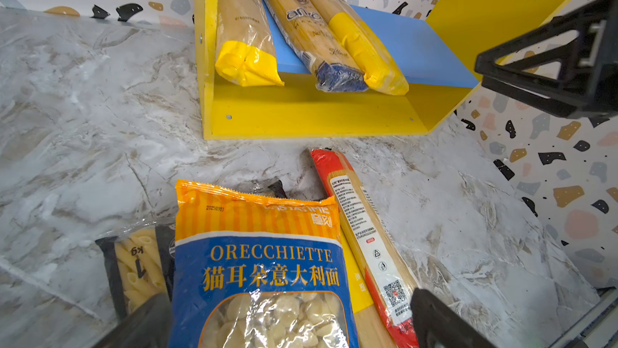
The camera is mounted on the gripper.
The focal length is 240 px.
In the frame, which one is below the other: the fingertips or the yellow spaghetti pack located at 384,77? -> the fingertips
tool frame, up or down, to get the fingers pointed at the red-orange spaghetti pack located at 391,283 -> down
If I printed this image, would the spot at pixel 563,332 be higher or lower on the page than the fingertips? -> lower
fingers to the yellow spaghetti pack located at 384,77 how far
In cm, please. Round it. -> 30 centimeters
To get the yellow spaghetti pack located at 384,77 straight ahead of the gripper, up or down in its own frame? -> up
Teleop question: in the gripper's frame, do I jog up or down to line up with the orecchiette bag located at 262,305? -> down
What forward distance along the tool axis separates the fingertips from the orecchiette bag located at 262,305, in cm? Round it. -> 7 centimeters
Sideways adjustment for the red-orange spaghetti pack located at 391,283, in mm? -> right: 127 millimeters
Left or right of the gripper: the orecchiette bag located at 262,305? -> left
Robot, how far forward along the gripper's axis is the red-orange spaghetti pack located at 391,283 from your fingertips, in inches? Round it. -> 6 inches
